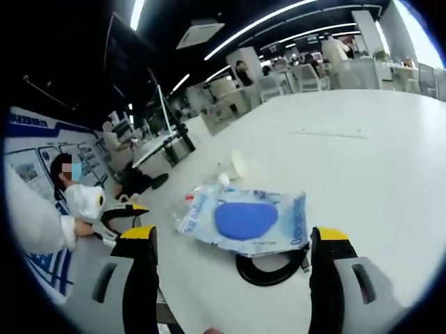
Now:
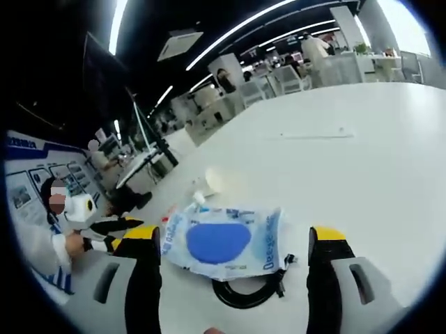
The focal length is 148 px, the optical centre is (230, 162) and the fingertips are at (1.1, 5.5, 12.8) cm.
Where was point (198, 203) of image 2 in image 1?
[222, 185]
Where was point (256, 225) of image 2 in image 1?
[283, 205]
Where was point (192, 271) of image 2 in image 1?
[221, 247]
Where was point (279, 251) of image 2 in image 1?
[307, 228]
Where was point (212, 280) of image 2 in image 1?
[237, 257]
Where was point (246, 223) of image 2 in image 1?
[273, 203]
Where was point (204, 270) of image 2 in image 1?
[233, 245]
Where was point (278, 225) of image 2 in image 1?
[305, 205]
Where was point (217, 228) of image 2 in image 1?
[245, 207]
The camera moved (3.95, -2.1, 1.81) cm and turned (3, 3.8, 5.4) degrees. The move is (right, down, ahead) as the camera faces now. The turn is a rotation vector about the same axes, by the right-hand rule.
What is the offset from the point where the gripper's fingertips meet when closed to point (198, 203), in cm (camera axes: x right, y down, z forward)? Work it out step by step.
Same point in image 1: (222, 185)
Lens distortion: too large to triangulate
Depth ≈ 33.0 cm
Right of the camera ≈ -7.5 cm
Down from the camera ≈ 9.5 cm
From the fingertips = (right, down, depth) - fingertips = (-7.5, 9.5, 33.0) - (1.1, 5.5, 12.8) = (-8.6, 4.0, 20.2) cm
Would closing now pinch that exact spot? no
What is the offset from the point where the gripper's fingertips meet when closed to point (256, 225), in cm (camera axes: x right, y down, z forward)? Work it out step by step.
Same point in image 1: (283, 205)
Lens distortion: too large to triangulate
Depth ≈ 21.1 cm
Right of the camera ≈ 3.9 cm
Down from the camera ≈ 9.7 cm
From the fingertips = (right, down, depth) - fingertips = (3.9, 9.7, 21.1) - (1.1, 5.5, 12.8) = (2.8, 4.2, 8.3) cm
Would closing now pinch that exact spot? no
